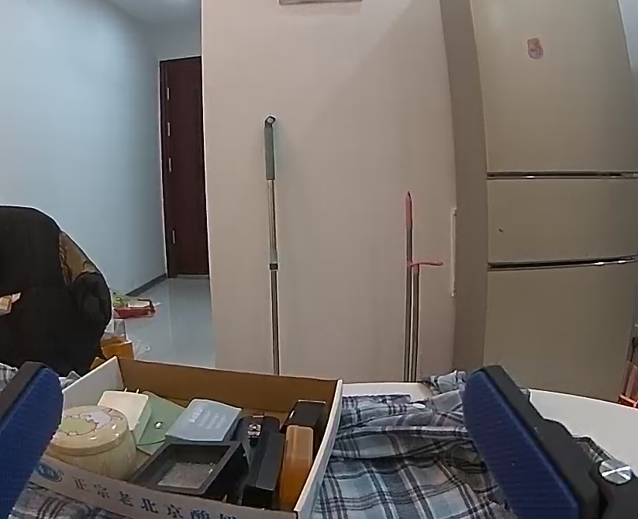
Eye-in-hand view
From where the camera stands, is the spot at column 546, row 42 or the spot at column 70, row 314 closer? spot at column 546, row 42
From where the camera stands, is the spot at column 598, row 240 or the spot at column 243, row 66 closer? spot at column 598, row 240
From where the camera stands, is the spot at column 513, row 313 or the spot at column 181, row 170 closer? spot at column 513, row 313
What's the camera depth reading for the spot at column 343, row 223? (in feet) 5.8
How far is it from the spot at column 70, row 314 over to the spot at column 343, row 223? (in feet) 3.4
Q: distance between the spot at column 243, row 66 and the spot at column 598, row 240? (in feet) 4.6
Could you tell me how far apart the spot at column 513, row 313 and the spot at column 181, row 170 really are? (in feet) 12.5
